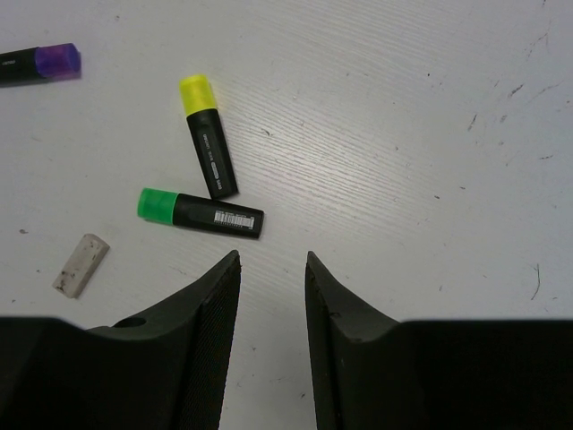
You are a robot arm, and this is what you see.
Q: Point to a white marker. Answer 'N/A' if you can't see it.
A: N/A
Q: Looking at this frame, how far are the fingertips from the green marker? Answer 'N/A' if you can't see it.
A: roughly 0.156 m
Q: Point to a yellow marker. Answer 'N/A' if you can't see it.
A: column 208, row 134
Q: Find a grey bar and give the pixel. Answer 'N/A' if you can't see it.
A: column 81, row 264
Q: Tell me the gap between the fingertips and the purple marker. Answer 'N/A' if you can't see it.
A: 0.306 m in a straight line.
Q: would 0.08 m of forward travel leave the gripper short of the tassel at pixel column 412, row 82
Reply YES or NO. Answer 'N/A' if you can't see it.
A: N/A
